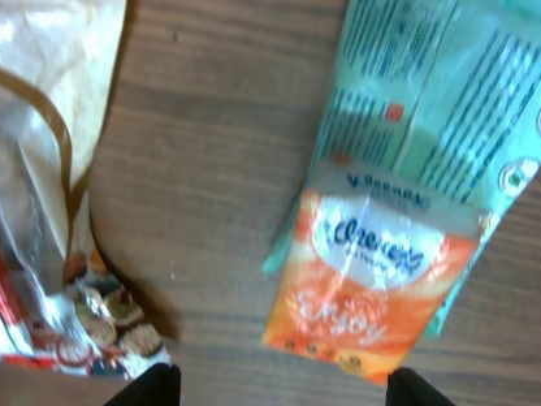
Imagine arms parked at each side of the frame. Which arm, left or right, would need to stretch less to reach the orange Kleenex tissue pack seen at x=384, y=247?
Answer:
right
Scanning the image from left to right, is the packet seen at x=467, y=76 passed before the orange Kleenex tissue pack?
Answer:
no
